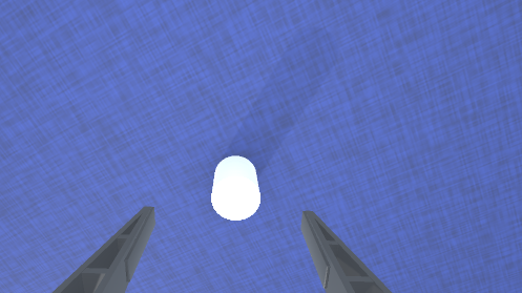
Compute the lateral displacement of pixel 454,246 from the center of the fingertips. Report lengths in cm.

16.9 cm right

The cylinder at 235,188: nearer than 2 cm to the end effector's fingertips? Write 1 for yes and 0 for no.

0

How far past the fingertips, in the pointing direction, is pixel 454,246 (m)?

0.069 m

